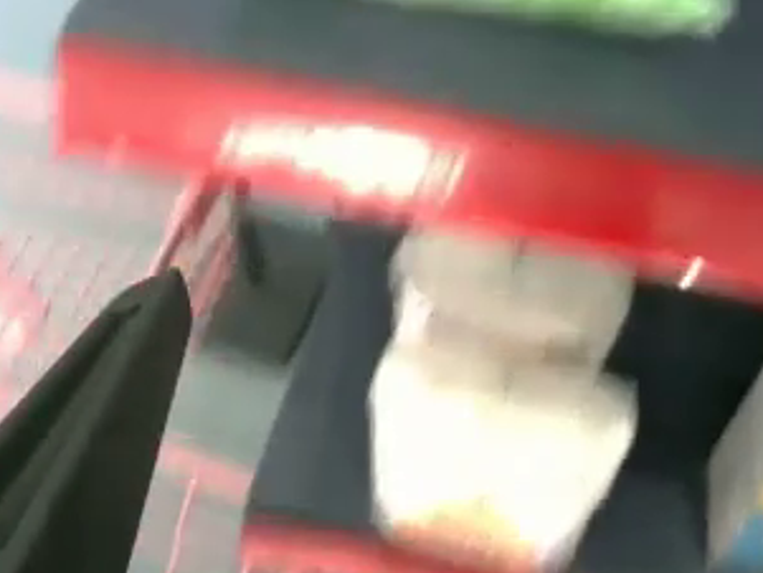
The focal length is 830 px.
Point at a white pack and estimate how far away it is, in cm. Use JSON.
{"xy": [500, 432], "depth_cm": 50.6}
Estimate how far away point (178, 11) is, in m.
0.304
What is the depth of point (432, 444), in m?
0.511
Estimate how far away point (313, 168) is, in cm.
29.3
